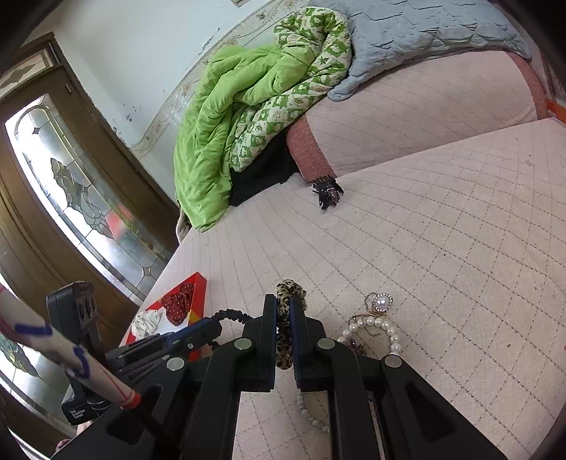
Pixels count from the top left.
Q: Say whether the spot at <154, 220> sits closer to the lens than the spot at <99, 273> does. Return a boolean.
A: False
Q: The spot at <221, 197> and the spot at <261, 257>: which of them is farther from the lens?
A: The spot at <221, 197> is the farther one.
Q: Based on this photo, what's the distance between the spot at <261, 257> and the spot at <171, 189>?
A: Just about 101.2 cm.
Q: What's the z-distance of the spot at <171, 189> from the camera?
A: 114.2 cm, roughly.
Q: From the camera's point of view, which is nearer: the spot at <293, 126> or the spot at <134, 101>?
A: The closer one is the spot at <293, 126>.
Q: Can you measure the spot at <293, 126> to the spot at <134, 101>?
A: Best guess: 100.2 cm.
Q: Between the spot at <221, 197> and the spot at <154, 220>, how far is it?
A: Straight line: 63.5 cm.
